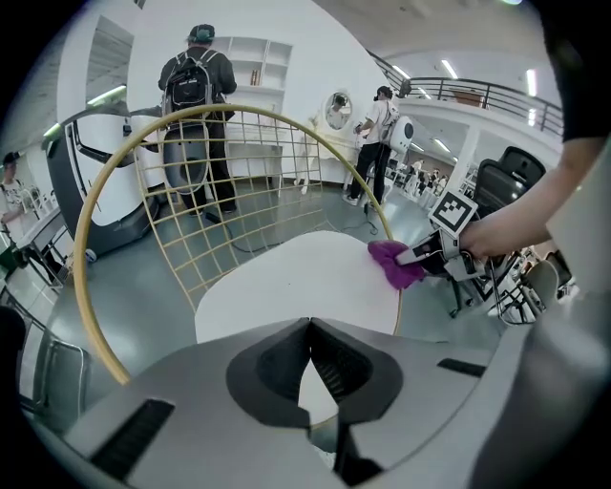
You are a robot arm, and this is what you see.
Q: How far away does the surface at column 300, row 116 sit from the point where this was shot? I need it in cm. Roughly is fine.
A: 150 cm
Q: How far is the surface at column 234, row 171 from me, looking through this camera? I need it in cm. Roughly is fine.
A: 178 cm
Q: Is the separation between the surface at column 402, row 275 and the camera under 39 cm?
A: yes
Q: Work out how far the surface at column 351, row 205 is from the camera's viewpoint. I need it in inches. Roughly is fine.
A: 81 in
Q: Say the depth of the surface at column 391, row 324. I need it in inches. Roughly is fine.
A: 9 in
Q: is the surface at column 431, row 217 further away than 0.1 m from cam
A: yes
